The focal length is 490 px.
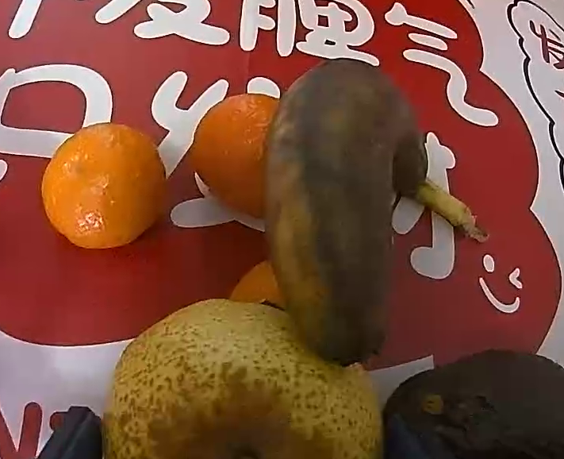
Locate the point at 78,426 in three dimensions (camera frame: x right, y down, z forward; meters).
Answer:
(-0.045, 0.043, 0.096)

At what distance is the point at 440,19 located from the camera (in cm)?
27.5

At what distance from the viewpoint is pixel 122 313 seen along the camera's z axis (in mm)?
155

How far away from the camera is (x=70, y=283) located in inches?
6.08

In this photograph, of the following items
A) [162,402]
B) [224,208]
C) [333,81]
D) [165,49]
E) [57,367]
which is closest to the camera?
[162,402]

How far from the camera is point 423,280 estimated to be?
0.191 metres

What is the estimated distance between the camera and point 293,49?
227 millimetres

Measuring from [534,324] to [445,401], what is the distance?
4.09 inches

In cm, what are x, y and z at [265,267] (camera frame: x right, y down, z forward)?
(-0.5, 1.2, 15.2)

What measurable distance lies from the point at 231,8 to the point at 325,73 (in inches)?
5.25

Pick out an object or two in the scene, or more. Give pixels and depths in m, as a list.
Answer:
- blackened banana [335, 205]: 0.098 m
- speckled pear [243, 428]: 0.091 m

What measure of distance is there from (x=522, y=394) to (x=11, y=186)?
0.614 ft

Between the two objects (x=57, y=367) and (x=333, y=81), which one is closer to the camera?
(x=333, y=81)

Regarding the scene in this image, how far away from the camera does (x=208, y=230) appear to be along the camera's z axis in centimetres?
17.6

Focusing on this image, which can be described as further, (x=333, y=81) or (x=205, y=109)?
(x=205, y=109)

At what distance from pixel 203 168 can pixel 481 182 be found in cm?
13.9

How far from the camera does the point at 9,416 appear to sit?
0.131 m

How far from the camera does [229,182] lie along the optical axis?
153mm
